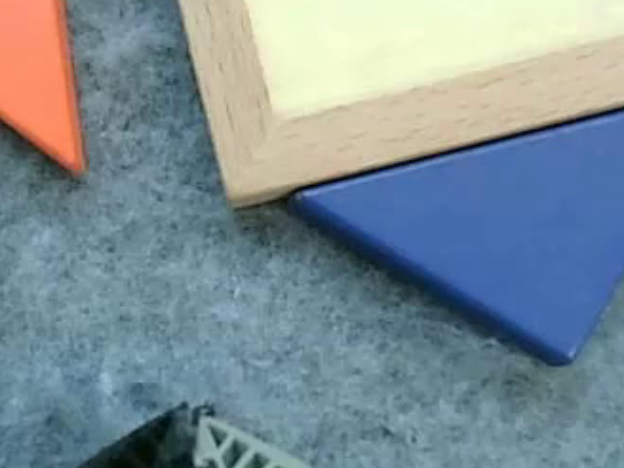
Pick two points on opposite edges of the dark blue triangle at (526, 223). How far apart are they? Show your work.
Actual size ≈ 3.3 cm
Edge pixels: (506, 140), (562, 363)
Size in pixels = √((562 − 506)² + (363 − 140)²) = 230 px
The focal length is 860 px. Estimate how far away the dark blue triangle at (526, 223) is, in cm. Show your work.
Distance from the camera = focal length × actual size ÷ size in pixels = 860 × 3.3 ÷ 230 = 12.3 cm
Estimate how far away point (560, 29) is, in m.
0.132
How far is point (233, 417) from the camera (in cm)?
13.2
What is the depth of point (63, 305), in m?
0.134
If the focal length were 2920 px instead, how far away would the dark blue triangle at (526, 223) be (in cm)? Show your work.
Distance from the camera = focal length × actual size ÷ size in pixels = 2920 × 3.3 ÷ 230 = 41.9 cm
